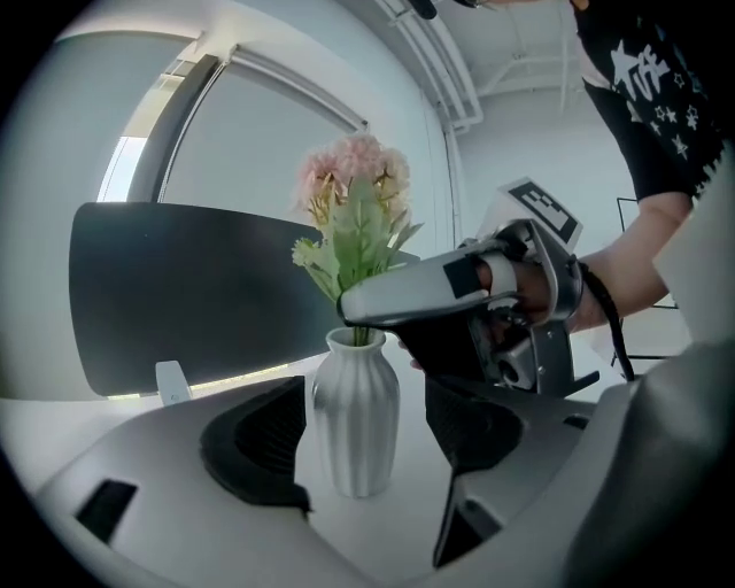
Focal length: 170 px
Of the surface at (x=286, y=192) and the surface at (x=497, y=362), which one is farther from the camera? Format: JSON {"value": "surface at (x=286, y=192)"}
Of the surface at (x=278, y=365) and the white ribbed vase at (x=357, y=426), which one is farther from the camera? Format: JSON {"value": "surface at (x=278, y=365)"}
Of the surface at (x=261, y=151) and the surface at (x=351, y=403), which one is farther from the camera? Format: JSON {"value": "surface at (x=261, y=151)"}
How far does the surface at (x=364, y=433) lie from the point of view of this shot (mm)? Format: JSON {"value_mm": 82}
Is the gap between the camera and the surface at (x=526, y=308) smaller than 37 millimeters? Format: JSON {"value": false}
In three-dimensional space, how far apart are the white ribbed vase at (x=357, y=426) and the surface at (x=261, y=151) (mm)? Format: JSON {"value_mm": 672}
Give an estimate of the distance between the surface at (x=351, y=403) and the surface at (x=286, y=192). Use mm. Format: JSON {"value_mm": 602}
